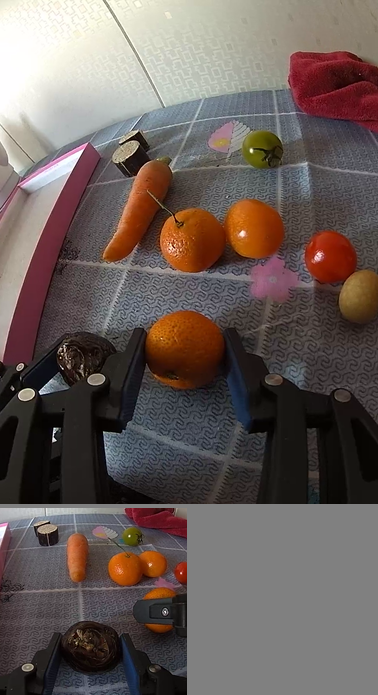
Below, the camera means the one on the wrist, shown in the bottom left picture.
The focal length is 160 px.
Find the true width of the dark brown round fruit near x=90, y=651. Roughly 0.039m.
